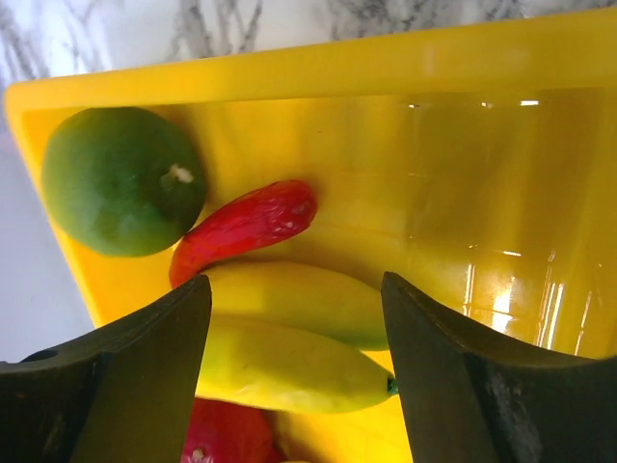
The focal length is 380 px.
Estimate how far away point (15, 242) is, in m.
0.335
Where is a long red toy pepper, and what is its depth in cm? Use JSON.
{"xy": [271, 214], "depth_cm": 16.0}
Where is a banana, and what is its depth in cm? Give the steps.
Pixel: (257, 364)
Endpoints: (292, 411), (306, 332)
Span in pixels = sqrt((306 - 292)**2 + (411 - 332)**2) = 80 px
True span ~ 3.1 cm
Distance = focal length * true span / span in pixels = 380 * 3.1 / 80 = 14.7 cm
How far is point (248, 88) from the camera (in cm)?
9.9
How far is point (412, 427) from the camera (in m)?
0.101
